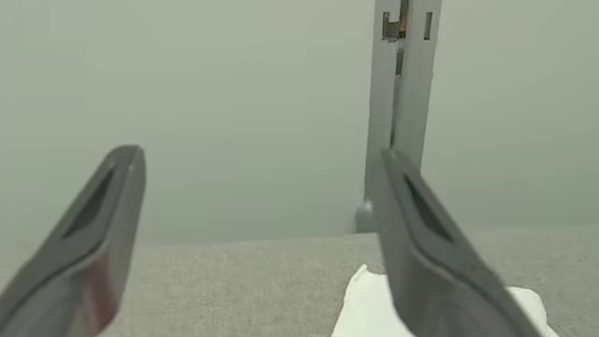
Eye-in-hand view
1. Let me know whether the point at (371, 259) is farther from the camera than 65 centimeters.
no
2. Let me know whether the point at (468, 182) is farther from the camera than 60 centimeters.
yes
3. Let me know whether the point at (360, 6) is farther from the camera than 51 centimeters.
yes
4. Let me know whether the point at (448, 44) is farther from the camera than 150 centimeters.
no
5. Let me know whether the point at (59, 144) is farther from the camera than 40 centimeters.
yes
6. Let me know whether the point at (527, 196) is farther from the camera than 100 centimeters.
no
